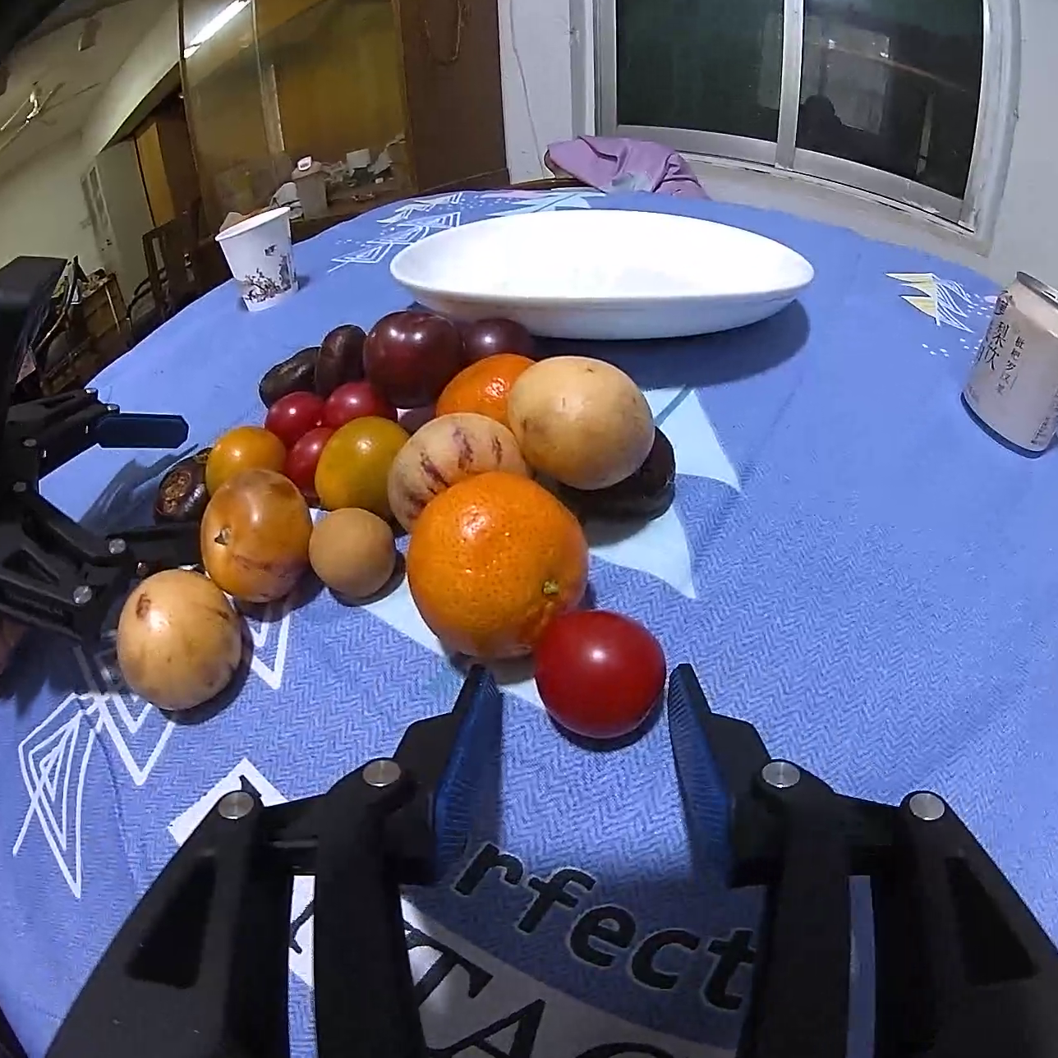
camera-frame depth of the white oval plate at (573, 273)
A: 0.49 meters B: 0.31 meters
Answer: B
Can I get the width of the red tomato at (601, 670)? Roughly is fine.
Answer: 0.03 meters
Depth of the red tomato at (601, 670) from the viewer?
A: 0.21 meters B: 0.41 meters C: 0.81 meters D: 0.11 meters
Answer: D
